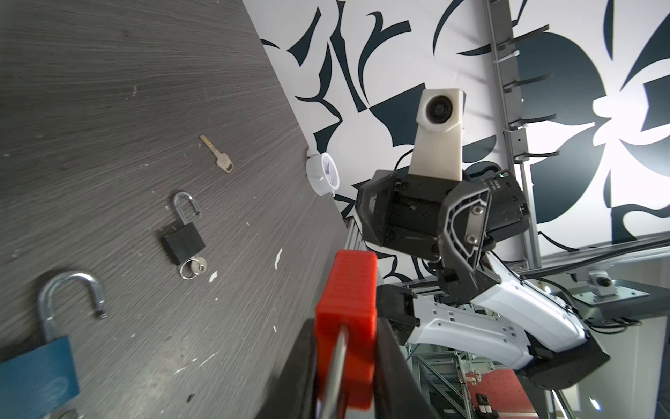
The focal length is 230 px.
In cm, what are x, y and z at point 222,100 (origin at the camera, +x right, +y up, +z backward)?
(-17.5, 13.6, -33.9)

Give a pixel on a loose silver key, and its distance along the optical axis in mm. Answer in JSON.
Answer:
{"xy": [217, 154], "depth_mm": 302}

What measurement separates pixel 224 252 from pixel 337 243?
32.8 centimetres

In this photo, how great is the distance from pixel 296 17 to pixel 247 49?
15.7cm

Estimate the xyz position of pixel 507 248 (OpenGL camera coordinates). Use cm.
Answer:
(46.6, -12.7, -66.4)

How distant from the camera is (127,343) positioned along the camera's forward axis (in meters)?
0.177

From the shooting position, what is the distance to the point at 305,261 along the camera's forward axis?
42.3cm

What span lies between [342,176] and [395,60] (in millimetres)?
291

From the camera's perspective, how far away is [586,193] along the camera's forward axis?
0.558m

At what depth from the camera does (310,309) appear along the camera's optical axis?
40.1 cm

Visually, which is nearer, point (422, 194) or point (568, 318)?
point (422, 194)

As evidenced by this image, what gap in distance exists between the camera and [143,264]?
0.653ft

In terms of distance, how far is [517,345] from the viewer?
1.179 feet

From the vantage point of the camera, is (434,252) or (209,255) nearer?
(434,252)

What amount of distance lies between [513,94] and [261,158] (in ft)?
1.679

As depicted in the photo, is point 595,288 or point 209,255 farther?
point 595,288

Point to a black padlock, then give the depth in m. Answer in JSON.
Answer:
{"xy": [183, 236], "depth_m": 0.226}

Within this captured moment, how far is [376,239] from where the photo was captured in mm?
204

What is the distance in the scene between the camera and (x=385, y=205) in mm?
212
